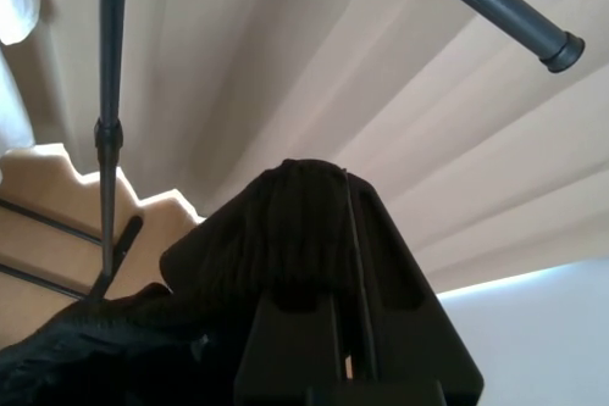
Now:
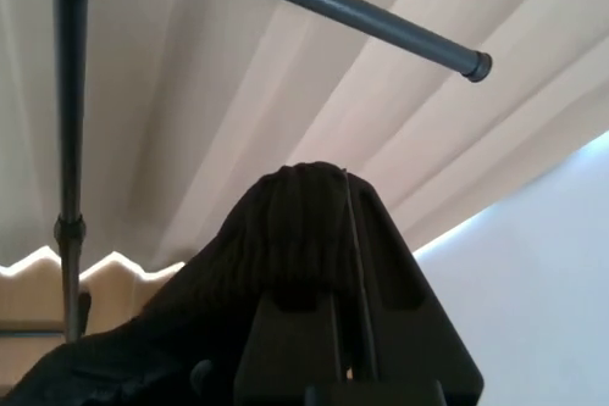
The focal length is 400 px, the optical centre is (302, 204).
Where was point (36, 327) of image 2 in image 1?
[90, 232]
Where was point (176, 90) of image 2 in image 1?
[258, 40]
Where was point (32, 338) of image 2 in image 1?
[83, 240]
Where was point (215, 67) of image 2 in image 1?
[300, 23]
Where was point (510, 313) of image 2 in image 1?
[551, 387]
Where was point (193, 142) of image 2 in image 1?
[264, 98]
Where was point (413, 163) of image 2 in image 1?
[489, 187]
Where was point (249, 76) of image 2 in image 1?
[331, 40]
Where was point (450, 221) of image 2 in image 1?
[517, 265]
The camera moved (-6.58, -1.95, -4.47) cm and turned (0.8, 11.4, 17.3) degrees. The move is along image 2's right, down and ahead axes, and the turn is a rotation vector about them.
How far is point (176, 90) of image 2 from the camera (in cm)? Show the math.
In image 1: (258, 40)
Lens distortion: small
Without the rotation = (258, 40) rotated by (-0.8, -11.4, -17.3) degrees = (127, 71)
Disparity in x = 127 - 176 = -49 px
Pixels from centre = 127 - 302 = -175 px
Depth = (focal length * move right - pixels from centre * move ahead) / disparity = (400 * (-6.58) - (-175) * (-4.47)) / (-49) = (-2632 - 782.25) / (-49) = -3414.25 / (-49) = 69.7 cm
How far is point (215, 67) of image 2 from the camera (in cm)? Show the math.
In image 1: (300, 23)
Lens distortion: small
Without the rotation = (300, 23) rotated by (-0.8, -11.4, -17.3) degrees = (166, 45)
Disparity in x = 166 - 215 = -49 px
Pixels from centre = 166 - 302 = -136 px
Depth = (focal length * move right - pixels from centre * move ahead) / disparity = (400 * (-6.58) - (-136) * (-4.47)) / (-49) = (-2632 - 607.92) / (-49) = -3239.92 / (-49) = 66.1 cm
